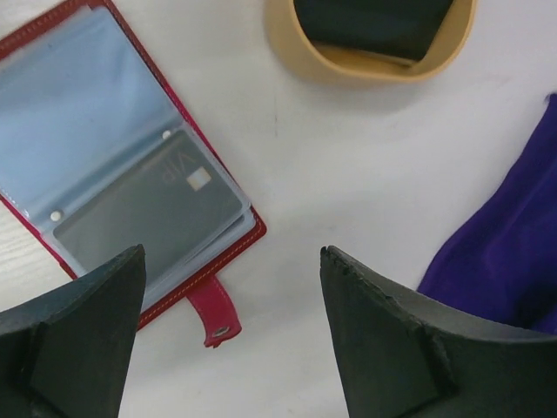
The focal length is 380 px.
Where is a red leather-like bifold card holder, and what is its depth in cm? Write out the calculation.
Position in the image: (59, 115)
Edge pixels: (40, 240), (199, 130)
Apparent size = √((199 − 40)² + (240 − 130)²) = 193 px
Actual size ≈ 9.9 cm
Depth = focal length × actual size / apparent size = 380 × 9.9 / 193 = 19.5 cm
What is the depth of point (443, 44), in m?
0.197
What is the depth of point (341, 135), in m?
0.228
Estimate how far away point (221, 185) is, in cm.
20.3
